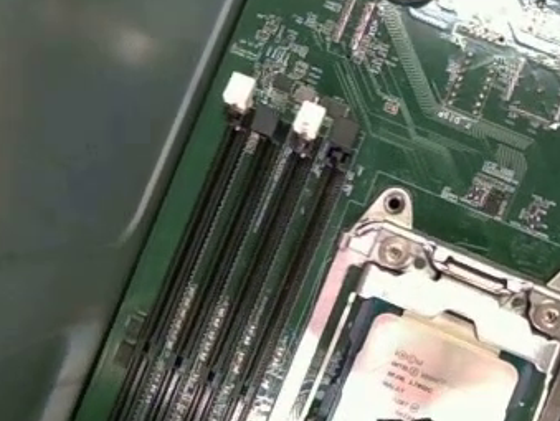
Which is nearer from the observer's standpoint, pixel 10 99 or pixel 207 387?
pixel 10 99

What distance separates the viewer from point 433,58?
0.183 meters

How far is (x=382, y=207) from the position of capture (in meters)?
0.185

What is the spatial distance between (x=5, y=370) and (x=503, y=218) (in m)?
0.132

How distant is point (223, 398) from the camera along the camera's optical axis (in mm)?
194

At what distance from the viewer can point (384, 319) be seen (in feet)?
0.586

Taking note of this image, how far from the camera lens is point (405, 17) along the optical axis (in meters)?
0.184

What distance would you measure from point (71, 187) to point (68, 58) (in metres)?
0.034

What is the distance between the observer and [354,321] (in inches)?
7.25

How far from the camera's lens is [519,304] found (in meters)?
0.176

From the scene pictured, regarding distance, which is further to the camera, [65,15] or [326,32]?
[326,32]

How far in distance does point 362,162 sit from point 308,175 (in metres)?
0.016

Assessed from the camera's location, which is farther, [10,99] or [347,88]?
[347,88]

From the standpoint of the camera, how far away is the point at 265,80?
191 mm

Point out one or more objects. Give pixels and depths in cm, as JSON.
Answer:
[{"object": "small flat square cpu", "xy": [423, 377], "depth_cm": 17.7}]

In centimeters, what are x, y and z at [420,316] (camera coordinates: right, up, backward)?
(3.9, -2.9, -17.9)

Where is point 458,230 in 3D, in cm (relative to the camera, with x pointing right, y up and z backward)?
(5.1, -0.6, -18.3)

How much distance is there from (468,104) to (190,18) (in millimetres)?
80
